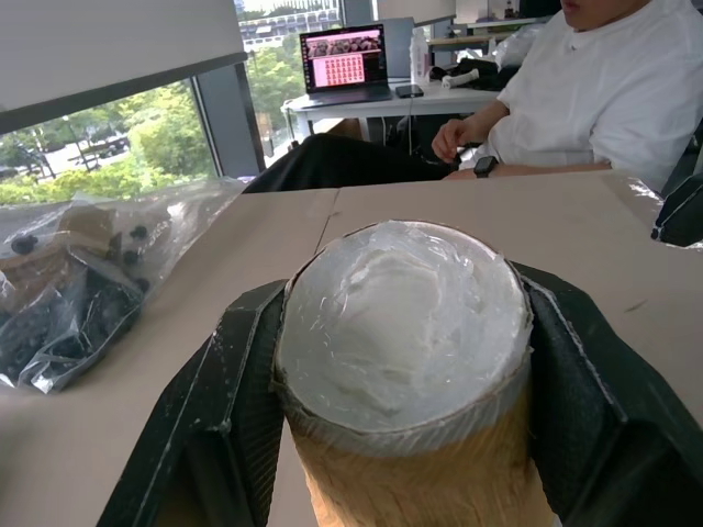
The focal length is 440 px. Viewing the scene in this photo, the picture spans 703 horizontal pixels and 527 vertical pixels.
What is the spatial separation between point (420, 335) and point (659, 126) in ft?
3.059

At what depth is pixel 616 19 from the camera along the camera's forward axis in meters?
0.828

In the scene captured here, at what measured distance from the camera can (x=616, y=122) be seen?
828 millimetres

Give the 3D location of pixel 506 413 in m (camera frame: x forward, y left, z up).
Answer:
(0.067, -0.024, -0.023)

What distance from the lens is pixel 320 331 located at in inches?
3.23

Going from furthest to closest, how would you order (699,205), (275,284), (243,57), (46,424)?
(243,57), (46,424), (699,205), (275,284)

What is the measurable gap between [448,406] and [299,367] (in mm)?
26

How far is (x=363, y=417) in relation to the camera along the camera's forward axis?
0.067 m

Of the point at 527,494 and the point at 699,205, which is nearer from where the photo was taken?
the point at 527,494

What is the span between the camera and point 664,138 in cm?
78.1

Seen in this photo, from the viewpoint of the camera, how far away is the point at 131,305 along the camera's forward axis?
0.378 m

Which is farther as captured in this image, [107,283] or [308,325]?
[107,283]

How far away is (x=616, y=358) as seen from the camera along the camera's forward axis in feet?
0.199

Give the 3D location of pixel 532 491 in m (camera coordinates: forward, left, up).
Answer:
(0.079, -0.034, -0.042)

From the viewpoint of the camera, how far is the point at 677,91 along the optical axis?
76.5 cm

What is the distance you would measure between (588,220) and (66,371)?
491 millimetres

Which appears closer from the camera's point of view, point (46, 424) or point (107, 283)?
point (46, 424)

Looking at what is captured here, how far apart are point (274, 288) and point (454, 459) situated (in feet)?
0.156

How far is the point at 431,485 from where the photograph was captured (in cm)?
6.8

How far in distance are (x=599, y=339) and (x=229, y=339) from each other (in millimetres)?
58

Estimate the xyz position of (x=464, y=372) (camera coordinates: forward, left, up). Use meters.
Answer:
(0.069, -0.018, -0.017)

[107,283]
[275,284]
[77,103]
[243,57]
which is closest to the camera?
[275,284]
